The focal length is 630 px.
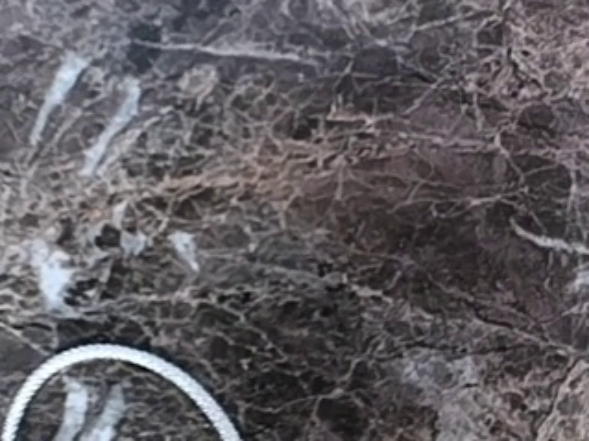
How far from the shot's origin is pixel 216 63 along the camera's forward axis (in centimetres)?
13.5

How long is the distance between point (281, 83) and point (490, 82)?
0.149 feet

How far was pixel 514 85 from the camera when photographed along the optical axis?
5.18 inches

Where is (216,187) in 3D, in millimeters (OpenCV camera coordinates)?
(-16, -7, 132)

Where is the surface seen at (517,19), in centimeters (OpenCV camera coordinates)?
(5.1, -4.5, 13.3)

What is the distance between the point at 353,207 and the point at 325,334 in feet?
0.087

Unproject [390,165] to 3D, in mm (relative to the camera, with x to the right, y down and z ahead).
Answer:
(20, -12, 131)

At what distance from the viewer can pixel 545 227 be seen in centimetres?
12.8

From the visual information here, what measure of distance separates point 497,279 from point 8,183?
110mm

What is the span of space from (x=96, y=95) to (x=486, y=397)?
107 mm

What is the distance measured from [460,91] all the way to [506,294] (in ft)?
0.144

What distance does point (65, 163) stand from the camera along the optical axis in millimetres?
134

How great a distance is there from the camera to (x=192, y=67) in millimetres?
135

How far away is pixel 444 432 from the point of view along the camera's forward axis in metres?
0.124

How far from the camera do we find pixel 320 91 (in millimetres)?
133

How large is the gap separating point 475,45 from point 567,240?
0.047 meters

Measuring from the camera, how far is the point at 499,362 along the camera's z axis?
12.5cm

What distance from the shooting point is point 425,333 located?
12.7 centimetres
